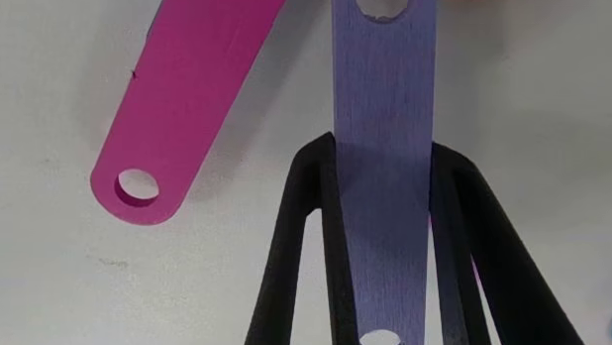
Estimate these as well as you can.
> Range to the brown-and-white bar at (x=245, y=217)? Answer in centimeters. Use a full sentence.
I can't tell, because I don't see any brown-and-white bar.
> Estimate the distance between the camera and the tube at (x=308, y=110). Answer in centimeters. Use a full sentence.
I don't see a tube.
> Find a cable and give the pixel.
This image doesn't seem to have a cable in it.
